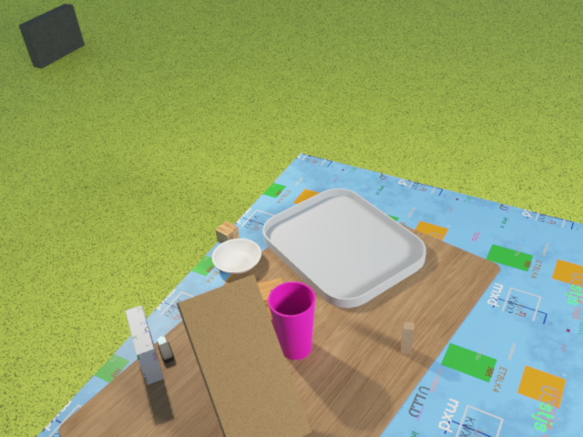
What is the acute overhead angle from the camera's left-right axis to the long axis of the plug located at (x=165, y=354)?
65 degrees.

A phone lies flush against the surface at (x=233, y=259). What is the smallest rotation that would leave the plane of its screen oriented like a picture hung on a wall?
89 degrees.

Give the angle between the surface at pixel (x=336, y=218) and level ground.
0 degrees.

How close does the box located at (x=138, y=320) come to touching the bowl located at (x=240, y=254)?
16.5 centimeters.

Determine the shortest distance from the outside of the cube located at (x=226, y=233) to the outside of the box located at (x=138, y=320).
23.8 centimeters.

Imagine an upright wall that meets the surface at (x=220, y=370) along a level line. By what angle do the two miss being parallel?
45 degrees.

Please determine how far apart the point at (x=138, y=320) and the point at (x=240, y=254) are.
26.5 centimeters.

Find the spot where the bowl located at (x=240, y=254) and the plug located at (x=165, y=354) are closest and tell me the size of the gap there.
16.0 centimeters.

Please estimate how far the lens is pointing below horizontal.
39 degrees.

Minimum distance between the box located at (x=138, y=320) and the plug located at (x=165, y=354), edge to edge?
0.5 centimeters.

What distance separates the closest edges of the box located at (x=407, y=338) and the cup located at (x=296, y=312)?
13.4 centimeters.

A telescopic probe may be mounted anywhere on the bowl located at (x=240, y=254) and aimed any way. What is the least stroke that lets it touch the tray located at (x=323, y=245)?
2.4 centimeters.

